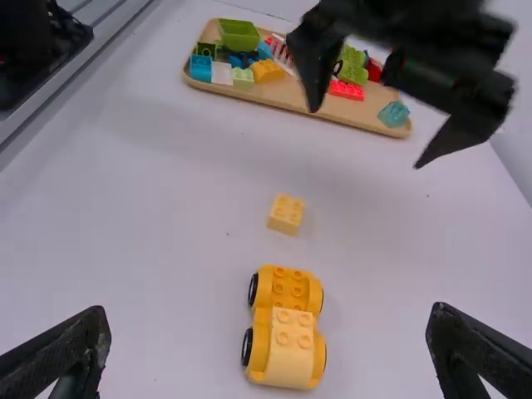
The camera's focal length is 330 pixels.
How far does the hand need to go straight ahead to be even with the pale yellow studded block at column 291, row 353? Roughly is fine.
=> About 9 centimeters, forward only.
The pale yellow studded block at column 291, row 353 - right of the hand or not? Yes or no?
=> Yes.
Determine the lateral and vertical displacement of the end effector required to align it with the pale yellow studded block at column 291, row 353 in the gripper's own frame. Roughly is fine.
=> Move the gripper 2 centimeters right and 12 centimeters down.
